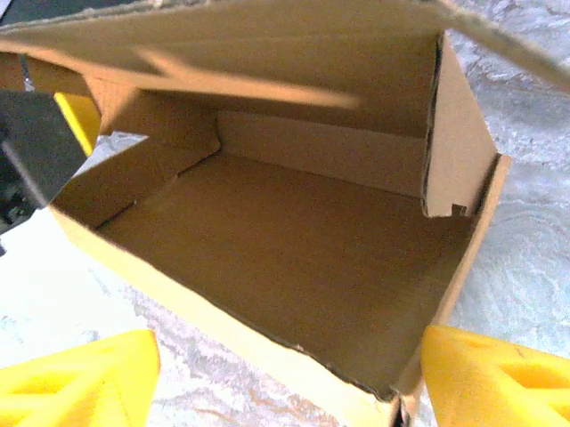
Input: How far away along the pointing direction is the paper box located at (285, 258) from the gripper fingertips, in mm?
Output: Close to 105mm.
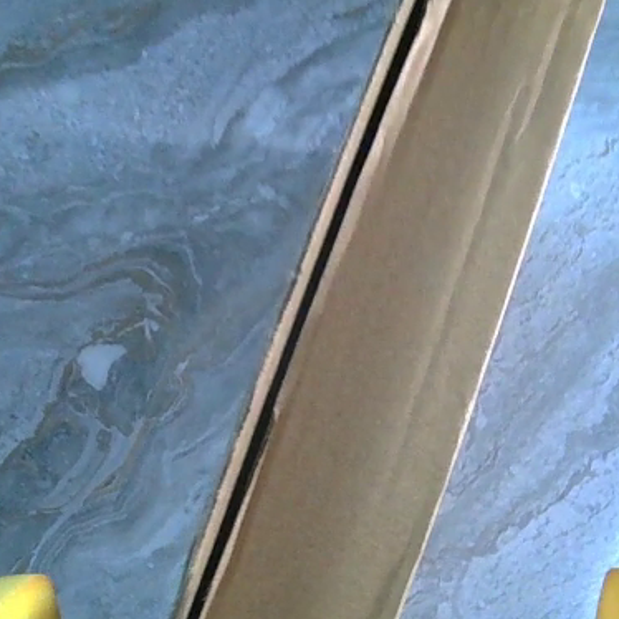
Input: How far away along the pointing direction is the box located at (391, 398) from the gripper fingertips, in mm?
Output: Close to 43mm.
